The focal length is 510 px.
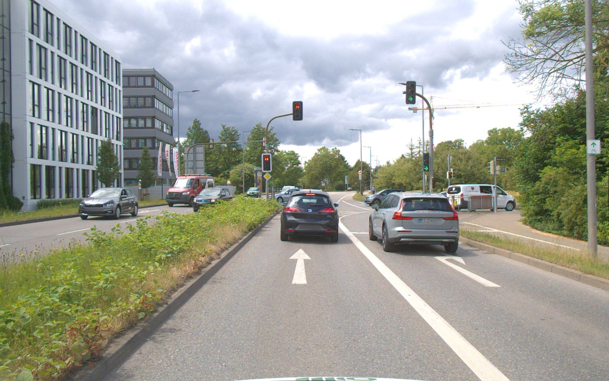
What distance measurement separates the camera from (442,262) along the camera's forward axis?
11.3 m

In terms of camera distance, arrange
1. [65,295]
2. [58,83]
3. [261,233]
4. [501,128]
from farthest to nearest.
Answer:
[501,128] > [58,83] > [261,233] > [65,295]

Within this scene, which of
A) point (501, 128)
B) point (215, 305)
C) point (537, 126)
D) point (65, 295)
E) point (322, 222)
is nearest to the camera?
point (65, 295)

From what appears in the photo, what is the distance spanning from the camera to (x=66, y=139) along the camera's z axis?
52611mm

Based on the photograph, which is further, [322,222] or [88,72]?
[88,72]

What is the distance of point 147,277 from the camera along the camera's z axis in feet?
22.9

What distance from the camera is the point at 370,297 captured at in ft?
24.7

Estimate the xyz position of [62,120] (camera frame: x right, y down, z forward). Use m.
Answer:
(-24.73, -6.38, 51.26)

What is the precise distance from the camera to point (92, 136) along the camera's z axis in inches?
2306

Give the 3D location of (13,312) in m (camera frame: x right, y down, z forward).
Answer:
(-2.71, 1.09, 4.70)

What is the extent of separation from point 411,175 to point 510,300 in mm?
64630

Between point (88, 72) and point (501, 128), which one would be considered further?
point (501, 128)

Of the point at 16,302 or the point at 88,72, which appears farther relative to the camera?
the point at 88,72

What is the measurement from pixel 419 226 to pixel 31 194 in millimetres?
42512

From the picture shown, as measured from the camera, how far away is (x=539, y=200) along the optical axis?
22.3 metres

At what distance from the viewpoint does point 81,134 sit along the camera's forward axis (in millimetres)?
55554

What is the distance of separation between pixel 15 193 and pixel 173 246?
140 ft

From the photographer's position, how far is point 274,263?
1088 centimetres

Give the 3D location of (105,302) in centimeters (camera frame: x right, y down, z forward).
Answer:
(-216, 116, 542)

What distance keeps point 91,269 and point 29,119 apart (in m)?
44.1

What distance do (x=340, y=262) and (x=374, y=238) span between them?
473 centimetres

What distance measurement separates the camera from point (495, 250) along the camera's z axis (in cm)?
1294

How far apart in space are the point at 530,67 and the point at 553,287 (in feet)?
46.3
